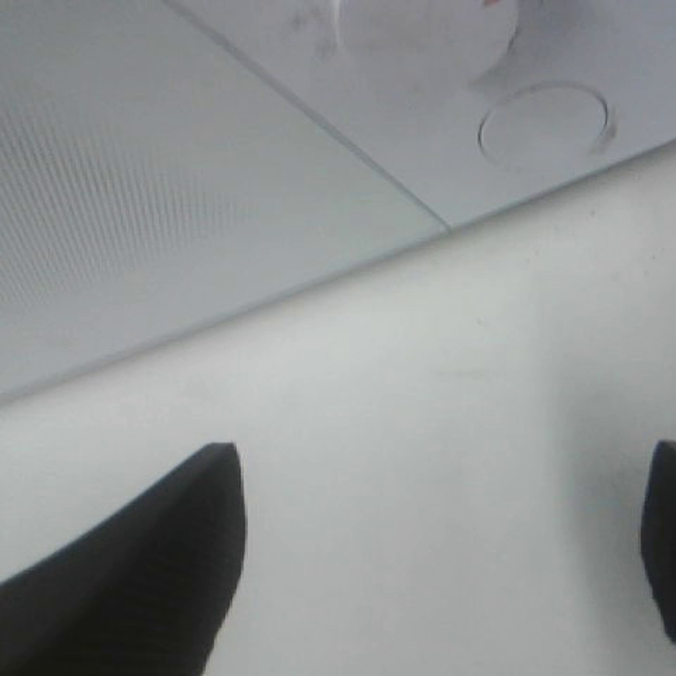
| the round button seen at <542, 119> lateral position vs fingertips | right: 2.9cm |
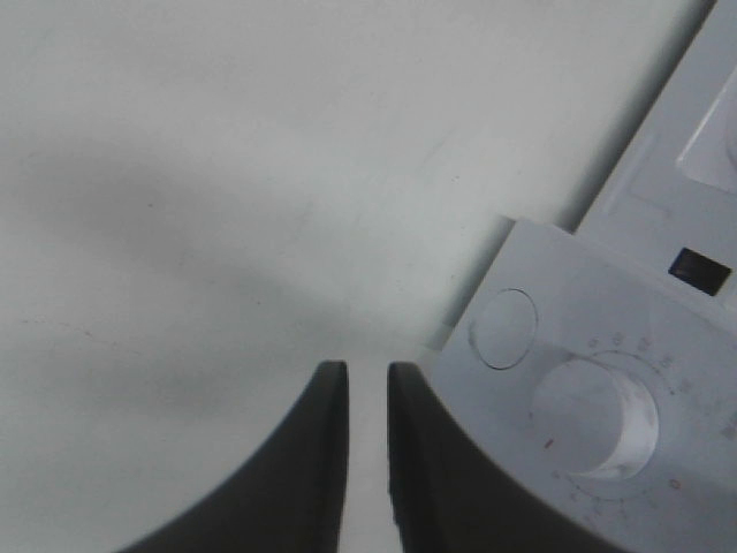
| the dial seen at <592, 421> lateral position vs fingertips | right: 7.1cm |
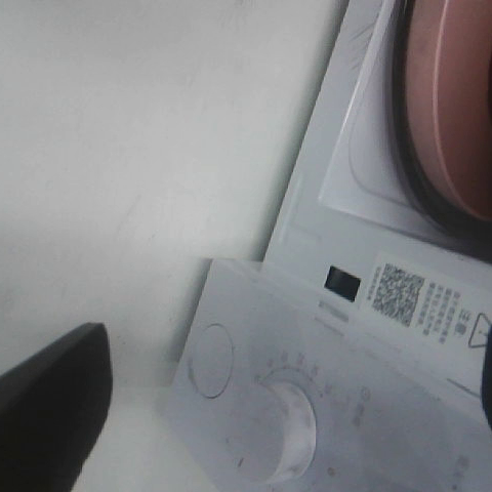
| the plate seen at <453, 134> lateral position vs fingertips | right: 10.0cm |
